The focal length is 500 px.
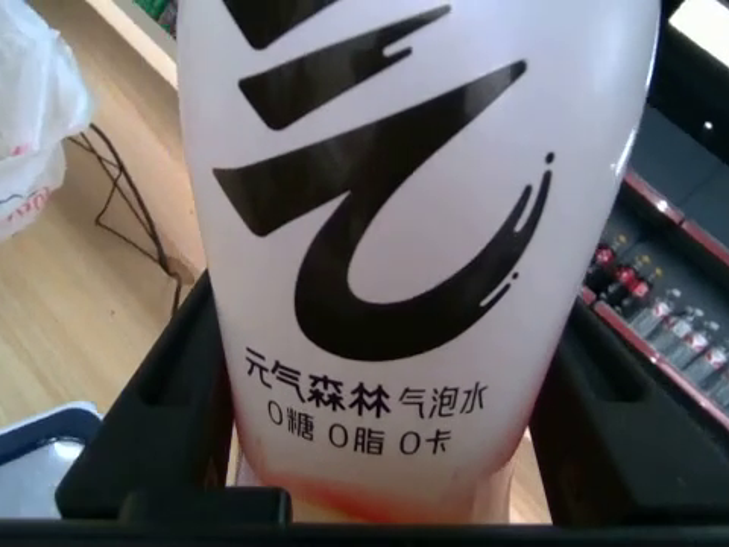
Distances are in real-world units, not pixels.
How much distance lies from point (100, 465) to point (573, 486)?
0.072 m

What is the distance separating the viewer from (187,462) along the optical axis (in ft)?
0.221

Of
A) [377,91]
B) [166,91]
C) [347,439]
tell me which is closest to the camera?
[377,91]

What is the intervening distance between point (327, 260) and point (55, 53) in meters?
0.397

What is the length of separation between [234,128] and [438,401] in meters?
0.047

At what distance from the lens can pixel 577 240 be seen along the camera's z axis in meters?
0.069

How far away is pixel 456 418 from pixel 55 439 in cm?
19.1

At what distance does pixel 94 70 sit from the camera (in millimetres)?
601

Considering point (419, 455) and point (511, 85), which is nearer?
point (511, 85)

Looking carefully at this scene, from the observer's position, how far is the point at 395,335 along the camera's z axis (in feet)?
0.220

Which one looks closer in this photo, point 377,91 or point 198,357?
point 377,91

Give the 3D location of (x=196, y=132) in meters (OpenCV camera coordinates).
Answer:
(-0.022, -0.018, 0.063)

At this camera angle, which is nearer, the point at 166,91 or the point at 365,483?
the point at 365,483

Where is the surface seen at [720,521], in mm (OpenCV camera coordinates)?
(45, 31, 64)

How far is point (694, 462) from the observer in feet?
0.229

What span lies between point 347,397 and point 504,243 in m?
0.031

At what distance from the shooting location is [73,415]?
8.26 inches

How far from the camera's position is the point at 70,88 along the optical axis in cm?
33.9

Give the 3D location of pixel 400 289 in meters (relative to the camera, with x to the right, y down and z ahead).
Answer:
(0.004, 0.002, 0.064)

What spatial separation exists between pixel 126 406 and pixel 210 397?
0.041ft

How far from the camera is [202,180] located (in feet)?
0.216

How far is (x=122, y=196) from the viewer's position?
539mm

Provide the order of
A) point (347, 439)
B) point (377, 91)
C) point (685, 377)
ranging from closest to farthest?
point (377, 91) < point (347, 439) < point (685, 377)
